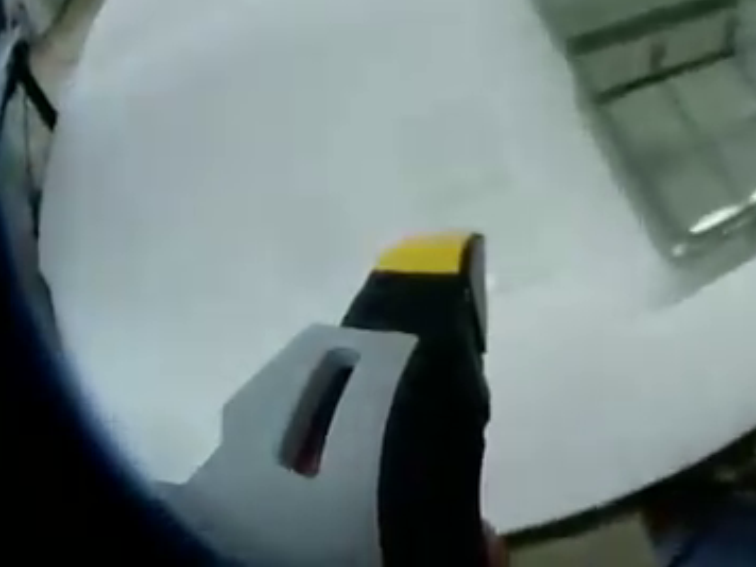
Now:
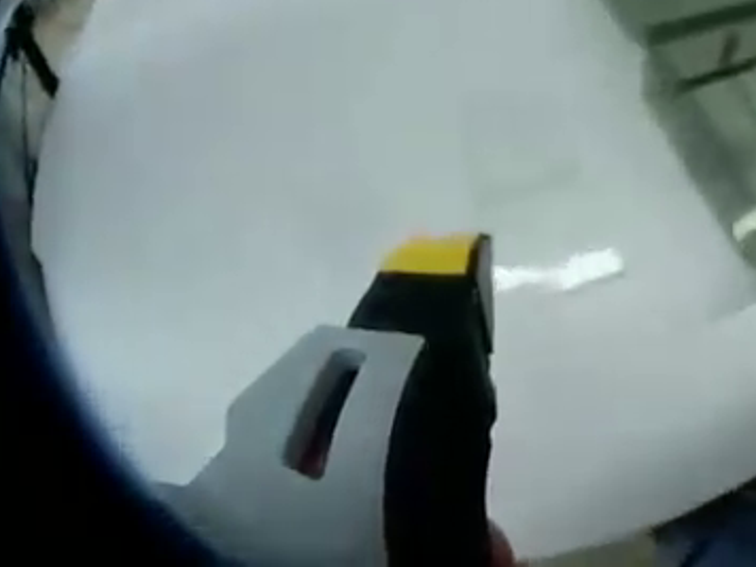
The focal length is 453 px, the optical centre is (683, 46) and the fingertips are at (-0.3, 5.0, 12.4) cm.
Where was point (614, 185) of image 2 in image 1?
[546, 191]
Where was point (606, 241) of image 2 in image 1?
[537, 243]
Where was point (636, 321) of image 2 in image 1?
[565, 318]
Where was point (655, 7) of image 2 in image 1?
[580, 18]
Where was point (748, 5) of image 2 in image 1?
[672, 11]
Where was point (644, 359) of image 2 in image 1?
[573, 353]
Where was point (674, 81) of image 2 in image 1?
[600, 90]
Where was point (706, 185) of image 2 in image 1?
[631, 190]
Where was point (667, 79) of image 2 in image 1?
[592, 88]
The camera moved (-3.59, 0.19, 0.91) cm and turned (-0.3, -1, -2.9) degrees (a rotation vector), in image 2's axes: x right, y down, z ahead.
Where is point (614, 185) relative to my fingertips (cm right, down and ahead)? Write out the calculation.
In image 1: (546, 191)
Lens distortion: too large to triangulate
Depth by eye: about 20.3 cm
Right of the camera: about -3.2 cm
Down from the camera: about 6.5 cm
From the fingertips = (right, down, depth) - fingertips = (-3.2, 6.5, 20.3) - (-0.3, 5.0, 12.4) = (-2.9, 1.5, 7.9) cm
Is that point where the fingertips would close? no
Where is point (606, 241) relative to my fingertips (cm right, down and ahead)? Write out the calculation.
In image 1: (537, 243)
Lens distortion: too large to triangulate
Depth by eye: about 18.4 cm
Right of the camera: about -3.4 cm
Down from the camera: about 8.6 cm
From the fingertips = (right, down, depth) - fingertips = (-3.4, 8.6, 18.4) - (-0.3, 5.0, 12.4) = (-3.1, 3.6, 6.0) cm
Is that point where the fingertips would close? no
